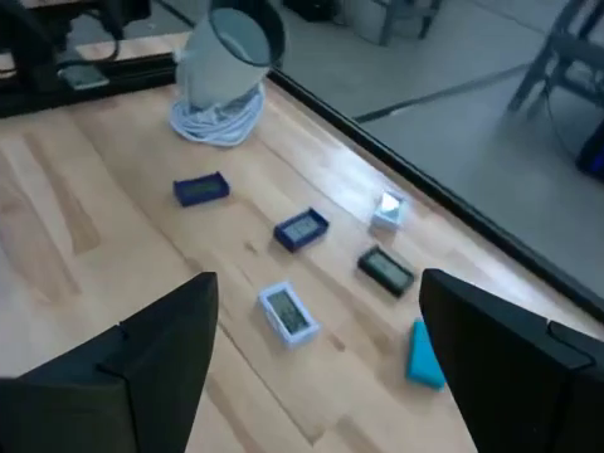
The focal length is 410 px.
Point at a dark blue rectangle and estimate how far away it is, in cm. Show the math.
Pixel: (185, 188)
Edge pixels: (176, 195), (228, 184)
Size in the image = √((228 - 176)² + (195 - 184)²) = 53 px
Real size ≈ 6.7 cm
Depth = focal length × real size / size in the image = 410 × 6.7 / 53 = 51.8 cm
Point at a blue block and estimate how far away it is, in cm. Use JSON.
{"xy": [423, 373], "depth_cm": 37.8}
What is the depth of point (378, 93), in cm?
273.2
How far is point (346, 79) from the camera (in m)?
2.79
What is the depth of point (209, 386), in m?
0.35
